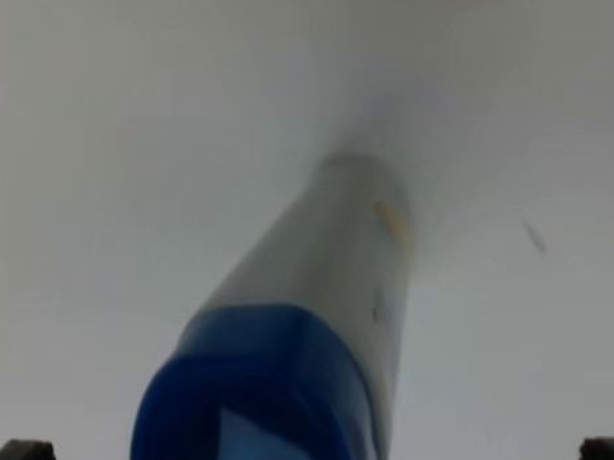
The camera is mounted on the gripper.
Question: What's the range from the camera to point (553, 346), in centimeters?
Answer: It's 27.1 cm away.

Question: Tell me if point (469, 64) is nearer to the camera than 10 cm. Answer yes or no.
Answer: no

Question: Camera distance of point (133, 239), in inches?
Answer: Maybe 11.2 in.

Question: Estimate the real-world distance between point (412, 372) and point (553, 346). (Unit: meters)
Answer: About 0.047 m, straight-line.

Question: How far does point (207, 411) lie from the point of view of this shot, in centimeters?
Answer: I'd say 10.7 cm.

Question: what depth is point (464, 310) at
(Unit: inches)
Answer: Somewhere near 10.7 in.

